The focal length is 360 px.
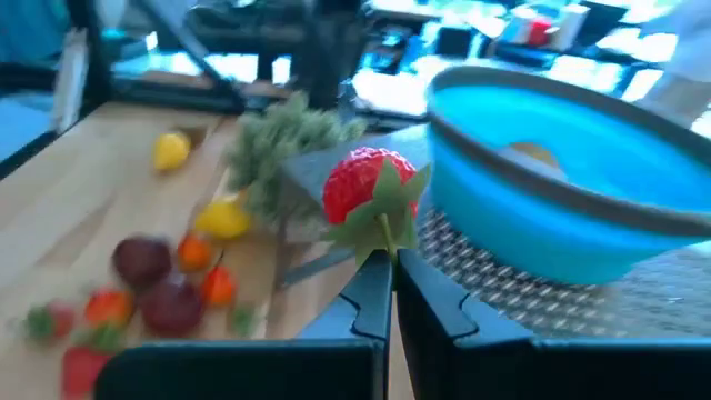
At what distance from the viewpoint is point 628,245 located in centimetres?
16.1

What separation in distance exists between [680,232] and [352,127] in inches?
10.77

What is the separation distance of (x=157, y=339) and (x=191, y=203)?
6.98 inches

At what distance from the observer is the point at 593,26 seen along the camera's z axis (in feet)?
7.351

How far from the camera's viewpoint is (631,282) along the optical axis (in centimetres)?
22.6

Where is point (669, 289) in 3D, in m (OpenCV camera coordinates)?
(0.195, 0.056, 0.226)

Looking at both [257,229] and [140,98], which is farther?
[140,98]

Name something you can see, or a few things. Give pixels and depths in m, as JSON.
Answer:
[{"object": "strawberry", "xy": [367, 186], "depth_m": 0.117}]

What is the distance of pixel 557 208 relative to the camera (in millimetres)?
156

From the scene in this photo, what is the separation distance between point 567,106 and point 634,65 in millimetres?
2617

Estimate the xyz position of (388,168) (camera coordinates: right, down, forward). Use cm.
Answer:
(0.8, -1.0, 11.2)

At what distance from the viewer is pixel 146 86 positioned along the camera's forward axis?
61.4 centimetres

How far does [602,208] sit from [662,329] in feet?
0.366

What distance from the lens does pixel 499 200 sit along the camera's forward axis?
0.176m

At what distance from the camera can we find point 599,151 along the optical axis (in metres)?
0.278

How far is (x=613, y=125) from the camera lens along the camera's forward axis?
0.274 m

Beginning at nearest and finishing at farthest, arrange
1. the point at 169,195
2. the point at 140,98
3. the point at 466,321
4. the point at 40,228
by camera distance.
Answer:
the point at 466,321 → the point at 40,228 → the point at 169,195 → the point at 140,98

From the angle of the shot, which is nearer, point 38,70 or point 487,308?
point 487,308
